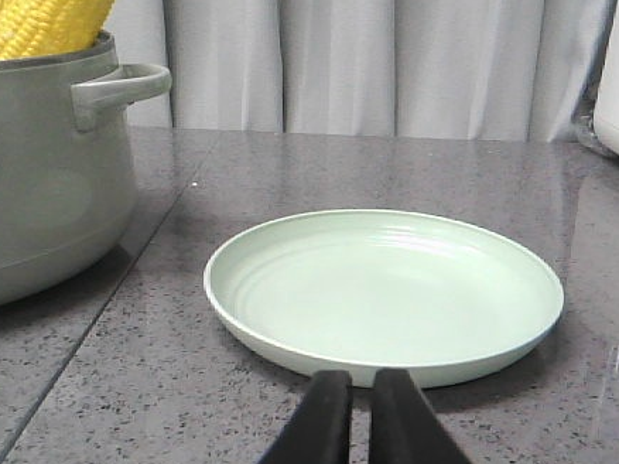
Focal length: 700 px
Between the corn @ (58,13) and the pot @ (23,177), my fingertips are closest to the pot.
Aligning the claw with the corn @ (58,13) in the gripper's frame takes 0.161 m left and 0.050 m up.
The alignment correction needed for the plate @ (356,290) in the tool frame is 0.001 m left and 0.104 m down.
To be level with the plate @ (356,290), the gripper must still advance 0.280 m.
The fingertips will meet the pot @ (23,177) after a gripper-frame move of 0.165 m left, 0.023 m down and 0.240 m forward.
